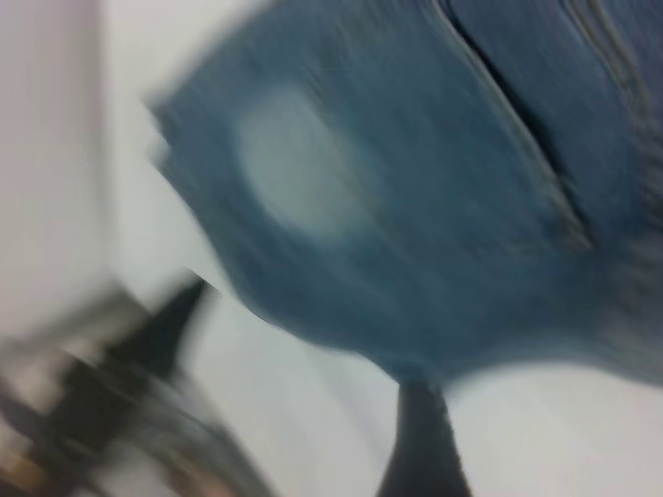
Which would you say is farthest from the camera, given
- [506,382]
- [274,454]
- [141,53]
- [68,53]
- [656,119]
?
[274,454]

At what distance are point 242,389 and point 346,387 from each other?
10.20 inches

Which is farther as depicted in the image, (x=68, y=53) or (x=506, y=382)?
(x=68, y=53)

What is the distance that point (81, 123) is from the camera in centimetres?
62.9

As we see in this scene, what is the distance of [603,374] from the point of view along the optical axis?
0.853ft

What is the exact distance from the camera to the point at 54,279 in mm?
864

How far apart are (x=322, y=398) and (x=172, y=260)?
222 mm

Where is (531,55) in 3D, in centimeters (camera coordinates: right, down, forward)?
(6.4, -6.2, 19.7)

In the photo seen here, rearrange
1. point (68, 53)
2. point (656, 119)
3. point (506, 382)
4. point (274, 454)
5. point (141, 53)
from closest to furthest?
point (656, 119) → point (506, 382) → point (141, 53) → point (68, 53) → point (274, 454)

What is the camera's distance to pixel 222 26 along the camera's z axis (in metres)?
0.323

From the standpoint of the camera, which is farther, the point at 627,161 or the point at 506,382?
the point at 506,382

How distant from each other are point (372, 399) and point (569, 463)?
0.166m

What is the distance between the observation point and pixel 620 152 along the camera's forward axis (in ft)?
0.638

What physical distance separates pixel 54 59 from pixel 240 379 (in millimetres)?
365

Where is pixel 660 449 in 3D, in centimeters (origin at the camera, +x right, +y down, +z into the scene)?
(13.6, 8.0, 25.9)

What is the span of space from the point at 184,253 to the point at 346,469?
0.253 m

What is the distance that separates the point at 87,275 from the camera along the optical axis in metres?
0.910

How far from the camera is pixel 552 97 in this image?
0.200m

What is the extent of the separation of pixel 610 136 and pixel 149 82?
1.083ft

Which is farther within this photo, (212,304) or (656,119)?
(212,304)

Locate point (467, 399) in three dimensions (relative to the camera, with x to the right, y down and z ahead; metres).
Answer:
(0.079, 0.081, 0.352)

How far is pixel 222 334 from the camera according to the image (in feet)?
2.141

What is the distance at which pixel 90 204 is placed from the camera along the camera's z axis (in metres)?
0.760
